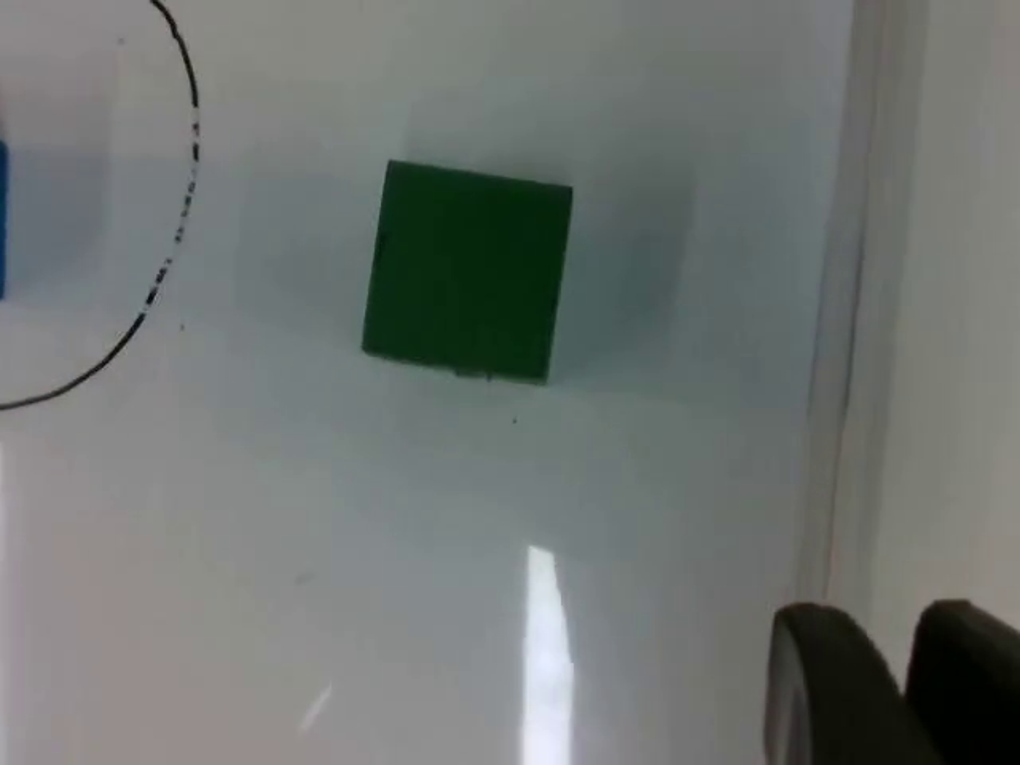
is the green cube thinner than 2 centimeters across
(yes/no)

No.

What's the z-distance of the circle from the camera in centimetres?

30.3 centimeters.

What is the distance between the camera and the green cube in centimetres?

24.4 centimeters.

